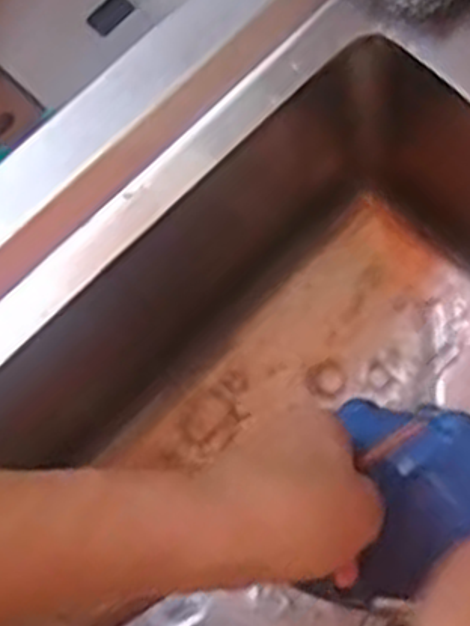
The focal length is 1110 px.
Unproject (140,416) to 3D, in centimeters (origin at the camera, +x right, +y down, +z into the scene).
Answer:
(-5.8, 6.3, 71.6)

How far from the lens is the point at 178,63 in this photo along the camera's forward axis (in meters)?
0.55

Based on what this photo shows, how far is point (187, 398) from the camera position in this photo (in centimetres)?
72.7

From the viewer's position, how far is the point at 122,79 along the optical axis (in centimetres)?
54.4

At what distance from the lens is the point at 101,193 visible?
0.54 metres

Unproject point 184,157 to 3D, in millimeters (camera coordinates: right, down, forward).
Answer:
(-24, -75, 536)

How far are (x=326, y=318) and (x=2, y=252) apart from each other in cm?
26.3

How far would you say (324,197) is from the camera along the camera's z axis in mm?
733

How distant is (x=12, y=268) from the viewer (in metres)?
0.54

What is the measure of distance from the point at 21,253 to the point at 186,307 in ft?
0.60

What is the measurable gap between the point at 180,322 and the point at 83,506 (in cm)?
31.6

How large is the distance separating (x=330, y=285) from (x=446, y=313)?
3.09 inches

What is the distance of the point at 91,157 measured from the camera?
53.8 centimetres

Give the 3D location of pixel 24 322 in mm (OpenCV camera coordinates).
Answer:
(-97, 4, 532)

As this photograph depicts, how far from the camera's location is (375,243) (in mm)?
744

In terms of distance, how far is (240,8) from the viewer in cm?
55.1
